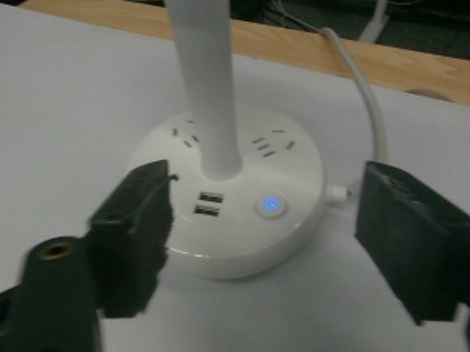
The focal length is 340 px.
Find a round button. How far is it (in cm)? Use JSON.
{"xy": [271, 202], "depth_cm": 17.2}
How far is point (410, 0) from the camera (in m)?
1.67
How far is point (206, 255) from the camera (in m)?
0.16
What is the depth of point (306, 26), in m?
1.68
